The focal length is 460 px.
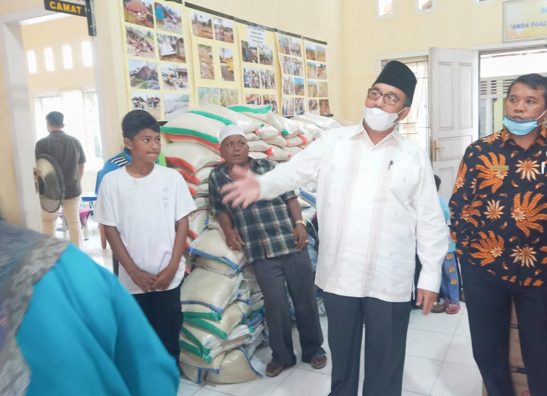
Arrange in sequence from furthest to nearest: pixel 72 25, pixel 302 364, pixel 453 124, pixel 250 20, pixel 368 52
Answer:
pixel 72 25 → pixel 368 52 → pixel 453 124 → pixel 250 20 → pixel 302 364

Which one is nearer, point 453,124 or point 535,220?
point 535,220

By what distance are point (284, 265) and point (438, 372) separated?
100 cm

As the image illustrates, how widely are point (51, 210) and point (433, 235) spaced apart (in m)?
2.50

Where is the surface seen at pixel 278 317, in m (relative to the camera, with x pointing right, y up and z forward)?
(0.03, -0.65, 2.54)

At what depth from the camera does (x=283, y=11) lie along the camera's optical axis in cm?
466

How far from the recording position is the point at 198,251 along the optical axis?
263 centimetres

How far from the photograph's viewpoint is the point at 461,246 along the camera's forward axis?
1.92 m

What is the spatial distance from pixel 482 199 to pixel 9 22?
9.48 feet

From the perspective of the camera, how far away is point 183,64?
3.33 meters

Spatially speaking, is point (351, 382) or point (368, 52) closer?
point (351, 382)

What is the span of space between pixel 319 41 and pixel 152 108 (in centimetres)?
301

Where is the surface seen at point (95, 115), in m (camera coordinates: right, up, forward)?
(-3.10, 1.43, 8.10)

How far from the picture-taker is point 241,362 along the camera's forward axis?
2.50 m

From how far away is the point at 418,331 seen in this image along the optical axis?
305 cm

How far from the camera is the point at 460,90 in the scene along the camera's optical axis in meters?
5.31

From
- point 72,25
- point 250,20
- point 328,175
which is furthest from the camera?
point 72,25

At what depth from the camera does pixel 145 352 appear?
0.77m

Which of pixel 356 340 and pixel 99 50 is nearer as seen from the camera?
pixel 356 340

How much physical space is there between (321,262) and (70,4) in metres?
2.09

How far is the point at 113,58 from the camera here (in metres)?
2.79

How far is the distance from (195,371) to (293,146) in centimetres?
200

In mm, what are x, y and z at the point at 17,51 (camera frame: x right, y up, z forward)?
(-1623, 929, 2941)
